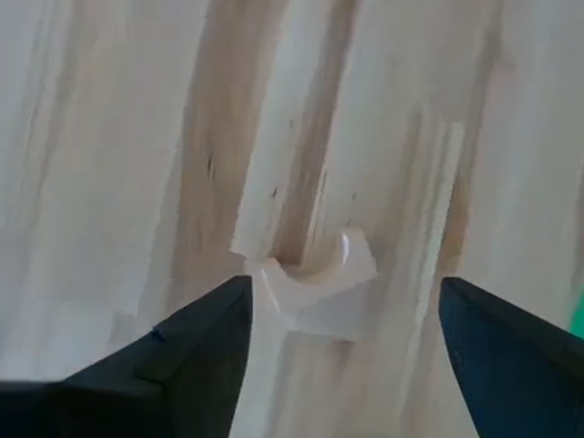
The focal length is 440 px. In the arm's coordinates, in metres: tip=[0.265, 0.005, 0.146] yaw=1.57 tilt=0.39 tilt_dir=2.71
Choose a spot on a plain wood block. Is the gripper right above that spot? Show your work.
Plain wood block: pixel (310, 279)
Where the gripper would land: (285, 255)
Error right in the image ≈ 0.016 m
Error up in the image ≈ -0.015 m
Image right, in the arm's axes = (cos(yaw), sin(yaw)) = (cos(1.57), sin(1.57)) = (0.001, 1.000)
Image up, in the arm's axes = (-sin(yaw), cos(yaw)) = (-1.000, 0.001)
Move = error right × image right + error up × image up = 0.016 × (0.001, 1.000) + (-0.015) × (-1.000, 0.001) = (0.015, 0.016) m
Goal = tip + move = (0.265, 0.005) + (0.015, 0.016) = (0.280, 0.021) m
Distance to move = √(0.015² + 0.016²) = 0.022 m
Lined up (within 0.02 m)? 0.022 ≥ 0.02, so no
